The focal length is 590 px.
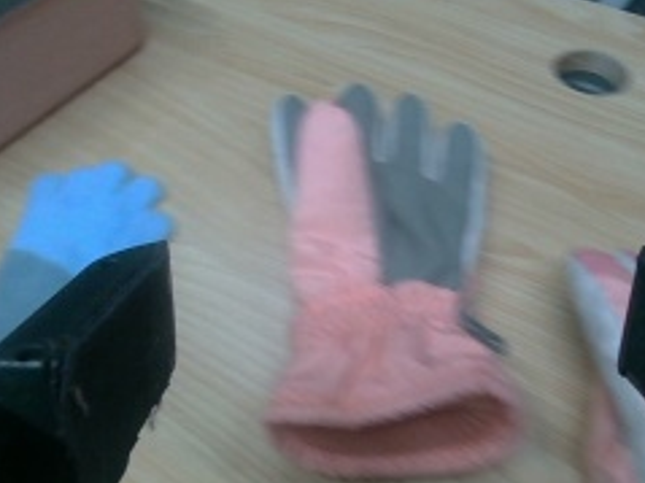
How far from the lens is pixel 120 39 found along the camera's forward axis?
1.314 ft

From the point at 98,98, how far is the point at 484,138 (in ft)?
0.825

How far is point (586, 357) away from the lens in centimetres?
26.5

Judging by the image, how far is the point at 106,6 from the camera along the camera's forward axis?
0.379 metres

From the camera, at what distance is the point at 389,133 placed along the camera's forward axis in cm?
32.5

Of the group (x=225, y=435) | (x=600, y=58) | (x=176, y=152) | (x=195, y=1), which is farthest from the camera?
(x=195, y=1)

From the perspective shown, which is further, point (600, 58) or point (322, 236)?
point (600, 58)

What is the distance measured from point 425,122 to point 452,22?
14.4 centimetres

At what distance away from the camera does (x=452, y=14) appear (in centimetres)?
43.8

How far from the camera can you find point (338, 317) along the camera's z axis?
0.785ft

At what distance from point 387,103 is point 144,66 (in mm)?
172

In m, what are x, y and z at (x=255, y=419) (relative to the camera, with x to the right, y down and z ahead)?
(-0.029, 0.077, 0.254)

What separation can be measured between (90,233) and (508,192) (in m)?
0.227

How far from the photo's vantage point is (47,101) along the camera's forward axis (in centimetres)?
37.6

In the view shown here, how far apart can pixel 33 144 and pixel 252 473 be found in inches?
9.84

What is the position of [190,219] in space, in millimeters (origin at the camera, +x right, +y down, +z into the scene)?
(-72, -12, 324)

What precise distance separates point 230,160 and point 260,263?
7.9cm

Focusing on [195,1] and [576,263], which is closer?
[576,263]

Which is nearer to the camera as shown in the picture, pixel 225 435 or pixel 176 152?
pixel 225 435

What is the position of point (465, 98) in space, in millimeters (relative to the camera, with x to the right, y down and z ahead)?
(93, -92, 378)

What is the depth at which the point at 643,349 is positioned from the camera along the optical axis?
88 mm

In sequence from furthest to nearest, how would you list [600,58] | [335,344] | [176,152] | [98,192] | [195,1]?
[195,1] → [600,58] → [176,152] → [98,192] → [335,344]

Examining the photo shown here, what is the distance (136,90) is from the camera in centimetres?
39.6
